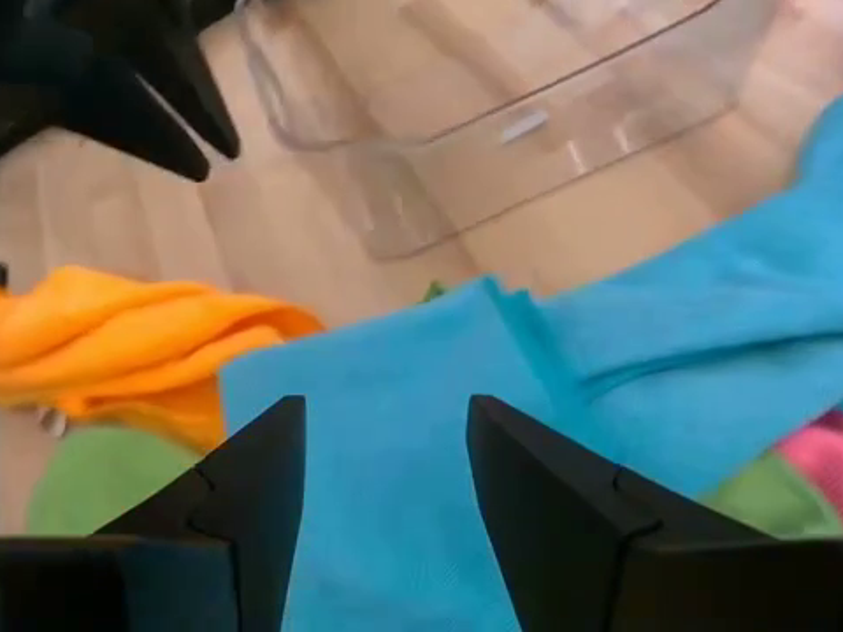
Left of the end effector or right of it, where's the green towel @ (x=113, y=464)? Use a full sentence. Measured against the claw, the green towel @ (x=113, y=464) lies left.
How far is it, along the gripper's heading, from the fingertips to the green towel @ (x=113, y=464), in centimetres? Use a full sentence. Depth-wise, along the approach, the green towel @ (x=113, y=464) lies in front of the fingers by 12.7 cm.
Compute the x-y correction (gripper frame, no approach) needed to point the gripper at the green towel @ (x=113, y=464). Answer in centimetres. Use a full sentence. The in-plane displacement from the gripper axis to the green towel @ (x=113, y=464) amounts to 11.5 cm to the left and 10.0 cm down.
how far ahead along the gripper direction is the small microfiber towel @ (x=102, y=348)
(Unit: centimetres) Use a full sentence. Counting only the direction the gripper points, the small microfiber towel @ (x=102, y=348) is ahead of the jaw tips by 21.3 cm.
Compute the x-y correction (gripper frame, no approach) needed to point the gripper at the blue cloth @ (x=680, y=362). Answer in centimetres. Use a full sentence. To line the gripper up with the blue cloth @ (x=680, y=362) in its own frame, it should move 12.2 cm to the right and 3.7 cm down.
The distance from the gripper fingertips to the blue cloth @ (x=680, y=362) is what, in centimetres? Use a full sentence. The blue cloth @ (x=680, y=362) sits 16.5 cm from the gripper's fingertips.
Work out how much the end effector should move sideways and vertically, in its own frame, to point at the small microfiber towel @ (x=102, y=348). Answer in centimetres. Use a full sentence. The in-plane displacement from the gripper axis to the small microfiber towel @ (x=102, y=348) amounts to 15.1 cm to the left and 7.9 cm down.
